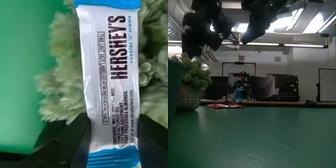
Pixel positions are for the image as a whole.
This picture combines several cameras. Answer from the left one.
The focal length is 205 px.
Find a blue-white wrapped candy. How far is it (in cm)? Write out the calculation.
Position in the image: (111, 70)
Edge pixels: (82, 76), (138, 76)
Span in the image = 138 − 82 = 56 px
True span ≈ 2.6 cm
Distance from the camera = focal length × true span / span in the image = 205 × 2.6 / 56 = 9.5 cm
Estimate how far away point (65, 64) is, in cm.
11.5
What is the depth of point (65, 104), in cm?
13.3
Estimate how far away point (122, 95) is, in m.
0.10
